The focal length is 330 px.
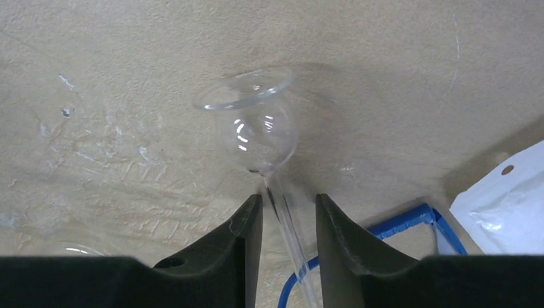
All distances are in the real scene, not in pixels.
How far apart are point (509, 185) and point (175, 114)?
151 mm

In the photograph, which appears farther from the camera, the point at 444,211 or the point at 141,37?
the point at 444,211

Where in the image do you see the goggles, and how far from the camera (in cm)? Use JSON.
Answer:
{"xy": [406, 218], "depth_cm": 15.1}

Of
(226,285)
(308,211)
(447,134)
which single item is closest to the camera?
(226,285)

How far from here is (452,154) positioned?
0.138 metres

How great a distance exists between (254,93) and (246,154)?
27mm

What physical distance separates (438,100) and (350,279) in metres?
0.098

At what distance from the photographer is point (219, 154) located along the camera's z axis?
0.141 metres

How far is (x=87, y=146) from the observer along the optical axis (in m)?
0.142

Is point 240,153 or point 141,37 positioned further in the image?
point 240,153

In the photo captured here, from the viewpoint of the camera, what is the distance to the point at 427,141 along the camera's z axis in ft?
0.445

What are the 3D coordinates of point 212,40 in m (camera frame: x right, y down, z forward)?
(-0.021, -0.041, 0.120)

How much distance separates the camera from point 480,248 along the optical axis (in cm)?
16.4

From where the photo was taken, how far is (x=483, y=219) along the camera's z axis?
0.151 metres

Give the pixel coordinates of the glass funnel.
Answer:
[258, 131]

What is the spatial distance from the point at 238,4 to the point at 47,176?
0.114m

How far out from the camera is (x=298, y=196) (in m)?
0.151

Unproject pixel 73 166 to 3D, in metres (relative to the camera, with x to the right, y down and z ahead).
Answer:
(-0.087, 0.006, 0.147)

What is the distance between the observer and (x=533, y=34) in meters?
0.114
